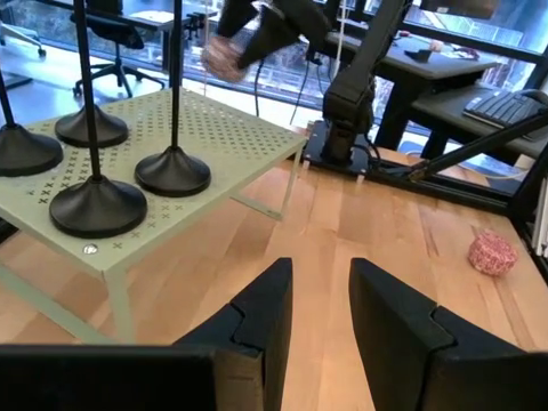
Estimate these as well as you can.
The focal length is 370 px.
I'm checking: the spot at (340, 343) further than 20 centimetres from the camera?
Yes

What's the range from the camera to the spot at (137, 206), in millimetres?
295 millimetres

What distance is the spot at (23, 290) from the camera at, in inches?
15.2 inches

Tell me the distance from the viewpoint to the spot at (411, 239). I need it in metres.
0.586 metres

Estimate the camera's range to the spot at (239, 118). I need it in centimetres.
50.4 centimetres

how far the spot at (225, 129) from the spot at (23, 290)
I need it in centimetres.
28.2 centimetres

